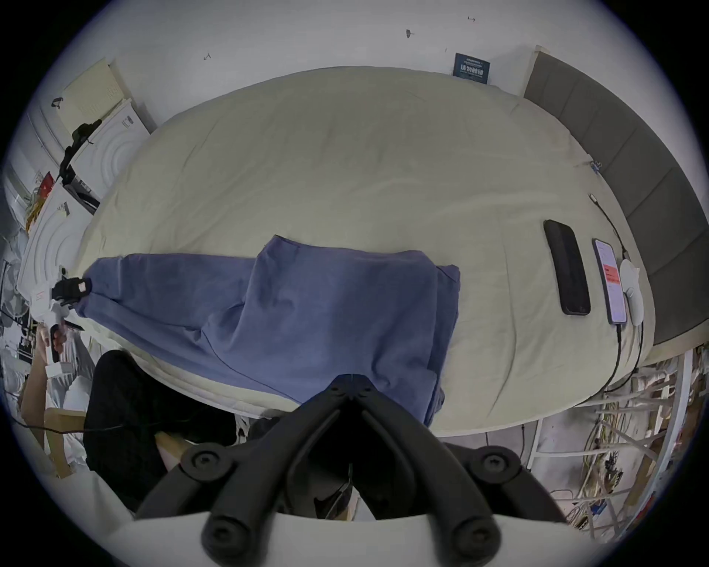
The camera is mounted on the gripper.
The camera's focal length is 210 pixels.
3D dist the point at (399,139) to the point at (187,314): 41 centimeters
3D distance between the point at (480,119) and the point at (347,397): 58 centimeters
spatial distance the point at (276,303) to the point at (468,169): 33 centimeters
